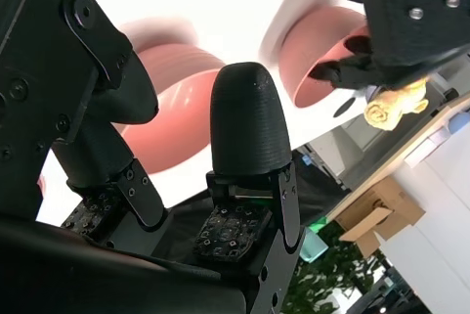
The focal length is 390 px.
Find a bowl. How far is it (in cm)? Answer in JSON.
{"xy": [316, 39], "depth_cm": 38.0}
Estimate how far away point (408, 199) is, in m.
2.130
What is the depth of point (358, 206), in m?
2.138
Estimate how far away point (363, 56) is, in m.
0.365
